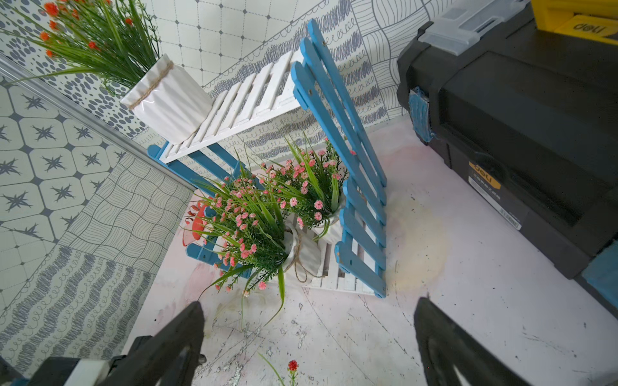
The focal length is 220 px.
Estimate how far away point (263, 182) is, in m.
0.32
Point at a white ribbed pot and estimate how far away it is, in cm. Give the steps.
Pixel: (174, 106)
Opposite edges: (149, 125), (192, 78)
Span in pixels = √((192 − 149)² + (125 − 78)²) = 64 px
True span ≈ 8.3 cm
Distance = focal length × true span ÷ span in pixels = 220 × 8.3 ÷ 64 = 28.5 cm
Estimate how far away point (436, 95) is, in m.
0.27
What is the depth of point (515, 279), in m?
0.27
